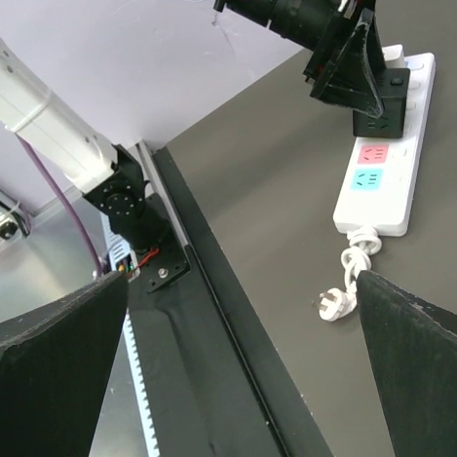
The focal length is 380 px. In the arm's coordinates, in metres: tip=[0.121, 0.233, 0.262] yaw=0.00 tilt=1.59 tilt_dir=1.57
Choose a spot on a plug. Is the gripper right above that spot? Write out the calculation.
Plug: at (336, 303)
Going straight down, the gripper lands at: (364, 429)
Offset right in the image: about -0.002 m
Offset up in the image: about 0.112 m
Image right, in the arm's axes = (cos(yaw), sin(yaw)) = (cos(0.00), sin(0.00)) = (1.000, 0.000)
Image up, in the arm's axes = (-sin(yaw), cos(yaw)) = (0.000, 1.000)
Move = offset right * image right + offset up * image up = -0.002 * (1.000, 0.000) + 0.112 * (0.000, 1.000) = (-0.002, 0.112) m
New position = tip + move = (0.121, 0.233) + (-0.002, 0.112) = (0.119, 0.345) m
Length of the move = sqrt((-0.002)^2 + 0.112^2) = 0.112 m
Lined up (within 0.02 m)? 0.112 >= 0.02, so no
